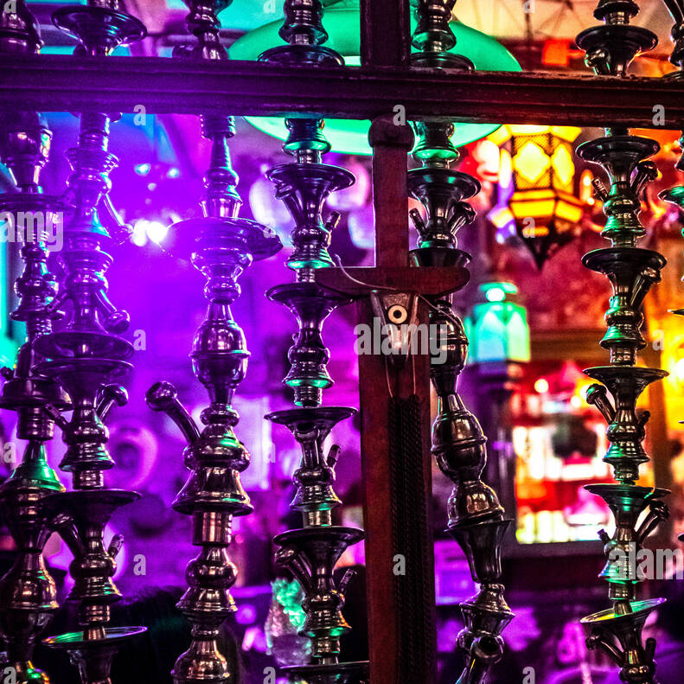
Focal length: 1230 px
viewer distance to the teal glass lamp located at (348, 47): 2.07 m.
